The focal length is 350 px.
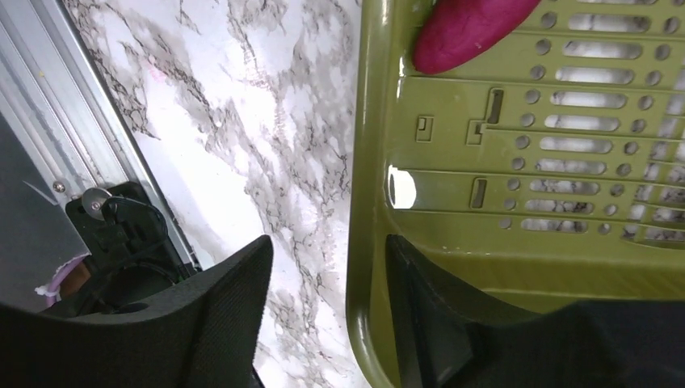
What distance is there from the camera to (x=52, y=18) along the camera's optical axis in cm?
25.5

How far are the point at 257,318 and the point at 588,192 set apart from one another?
259 millimetres

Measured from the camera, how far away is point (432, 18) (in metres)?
0.200

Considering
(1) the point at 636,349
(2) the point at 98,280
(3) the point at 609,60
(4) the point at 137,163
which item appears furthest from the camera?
(4) the point at 137,163

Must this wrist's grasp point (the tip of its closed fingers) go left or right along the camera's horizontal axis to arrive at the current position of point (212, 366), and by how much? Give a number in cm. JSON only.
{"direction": "left", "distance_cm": 2.3}

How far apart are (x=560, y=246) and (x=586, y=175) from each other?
0.059m

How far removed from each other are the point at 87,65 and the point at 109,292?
0.172m

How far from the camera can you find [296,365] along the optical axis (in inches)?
14.01

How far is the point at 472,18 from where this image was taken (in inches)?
7.35

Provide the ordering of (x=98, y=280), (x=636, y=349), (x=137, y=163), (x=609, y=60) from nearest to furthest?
(x=636, y=349) < (x=609, y=60) < (x=98, y=280) < (x=137, y=163)

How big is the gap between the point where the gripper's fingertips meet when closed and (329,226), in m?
0.153

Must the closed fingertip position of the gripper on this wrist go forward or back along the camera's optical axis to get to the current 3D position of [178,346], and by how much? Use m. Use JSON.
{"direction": "back", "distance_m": 0.086}

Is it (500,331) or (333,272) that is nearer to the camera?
(500,331)

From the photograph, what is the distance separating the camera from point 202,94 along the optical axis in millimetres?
269

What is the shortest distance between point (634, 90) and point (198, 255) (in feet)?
1.190

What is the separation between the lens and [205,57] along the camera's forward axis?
0.260 m

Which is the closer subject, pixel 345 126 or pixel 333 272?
pixel 345 126

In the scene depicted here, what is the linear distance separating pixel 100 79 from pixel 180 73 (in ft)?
0.212

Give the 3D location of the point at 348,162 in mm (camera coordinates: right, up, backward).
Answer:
(2, 29, -282)

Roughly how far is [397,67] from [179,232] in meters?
0.230

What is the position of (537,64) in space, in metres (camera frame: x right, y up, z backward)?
(0.129, 0.090, -0.232)

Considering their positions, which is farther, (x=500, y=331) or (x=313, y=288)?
(x=313, y=288)

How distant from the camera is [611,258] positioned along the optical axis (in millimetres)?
274

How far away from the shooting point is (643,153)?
0.816ft

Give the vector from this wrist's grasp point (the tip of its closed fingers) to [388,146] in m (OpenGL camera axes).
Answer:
(0.039, 0.056, -0.107)

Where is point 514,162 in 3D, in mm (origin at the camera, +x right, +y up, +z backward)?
(124, 27, -256)

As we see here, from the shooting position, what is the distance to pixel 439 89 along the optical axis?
0.241 meters
